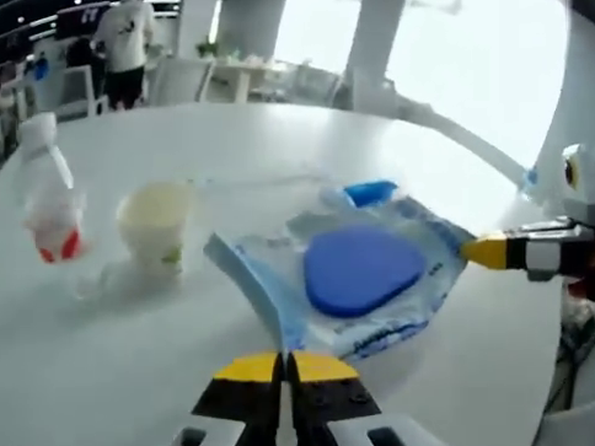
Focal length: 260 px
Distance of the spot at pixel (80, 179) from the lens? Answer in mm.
328 mm.
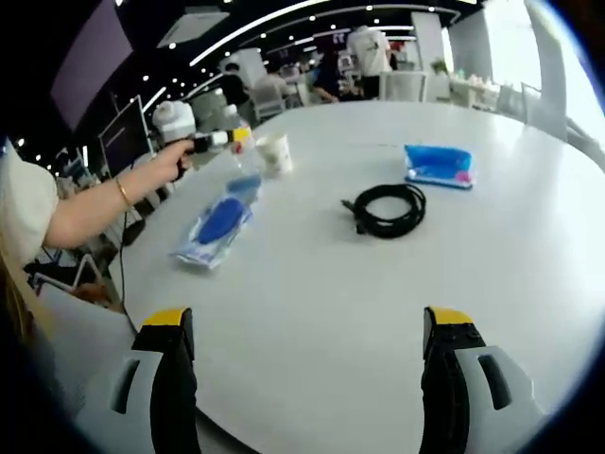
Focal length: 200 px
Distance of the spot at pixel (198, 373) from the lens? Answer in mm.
149 mm.
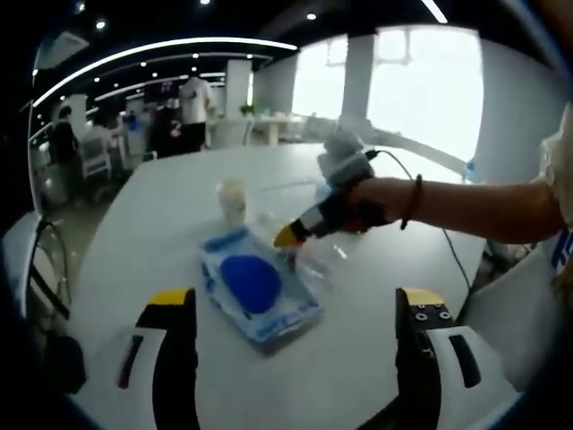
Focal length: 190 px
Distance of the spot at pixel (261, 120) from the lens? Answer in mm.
3118 mm.
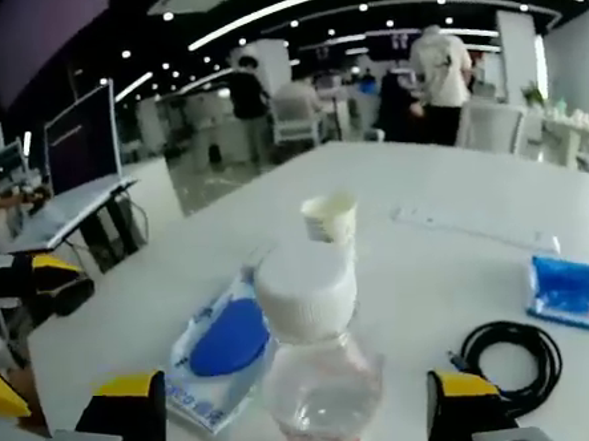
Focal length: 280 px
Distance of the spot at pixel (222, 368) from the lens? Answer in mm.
234 mm.
